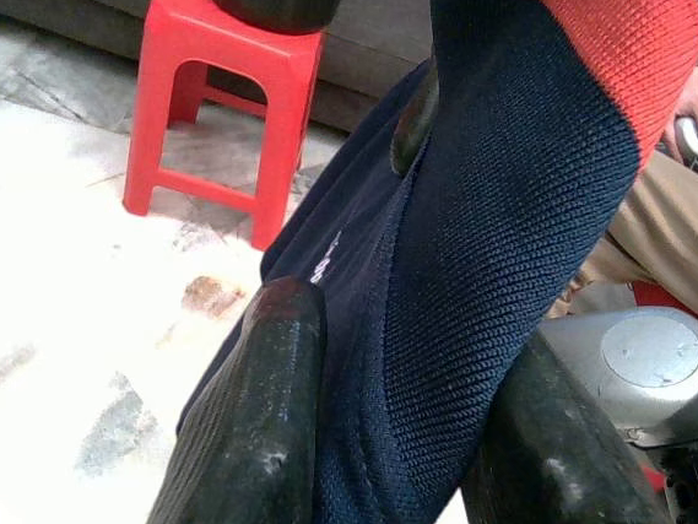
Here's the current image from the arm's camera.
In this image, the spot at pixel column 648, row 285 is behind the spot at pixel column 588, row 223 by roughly 70.7 centimetres.
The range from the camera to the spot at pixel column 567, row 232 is 6.2 centimetres.
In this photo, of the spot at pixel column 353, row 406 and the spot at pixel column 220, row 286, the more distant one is the spot at pixel column 220, row 286.
